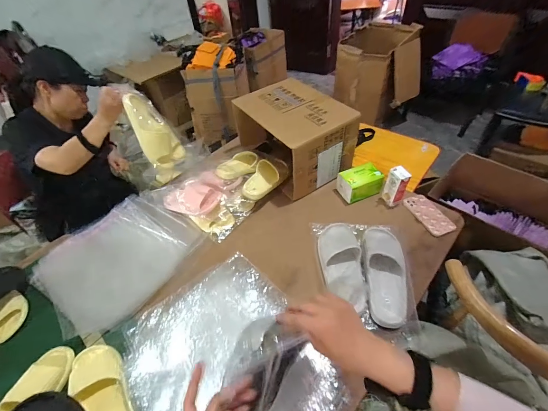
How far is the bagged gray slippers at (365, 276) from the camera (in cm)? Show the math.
Opposite edges: (369, 225), (393, 342)
Actual span ≈ 33.3 cm
Span in pixels = √((393 - 369)² + (342 - 225)²) = 119 px
Focal length ≈ 270 px
Distance from the camera = focal length · actual span / span in pixels = 270 · 33.3 / 119 = 75.6 cm
